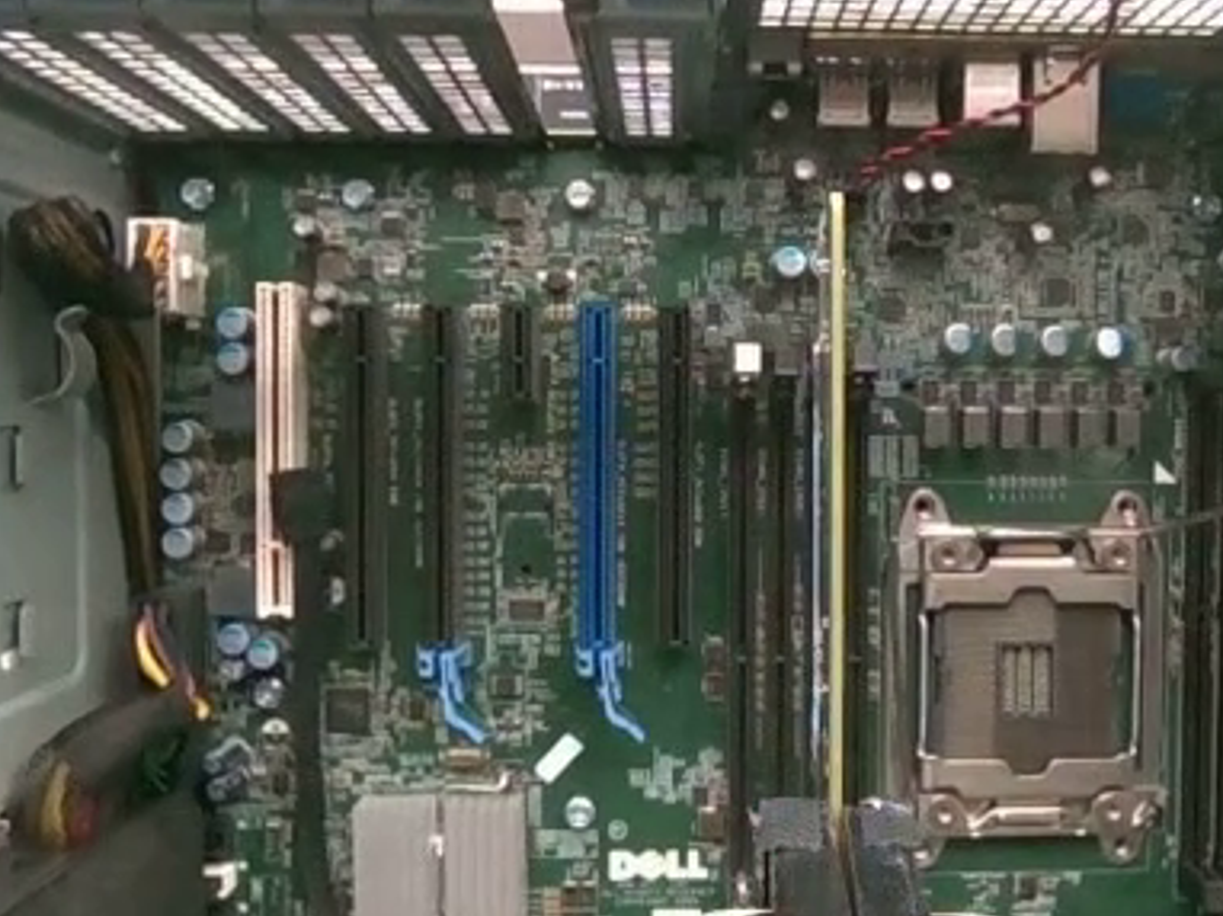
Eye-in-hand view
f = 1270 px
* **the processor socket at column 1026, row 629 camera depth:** 34.2 cm
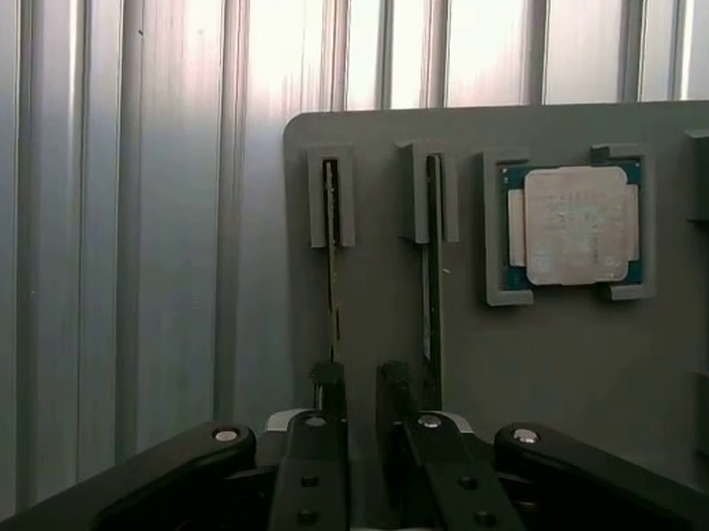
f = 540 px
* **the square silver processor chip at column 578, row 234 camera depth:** 19.6 cm
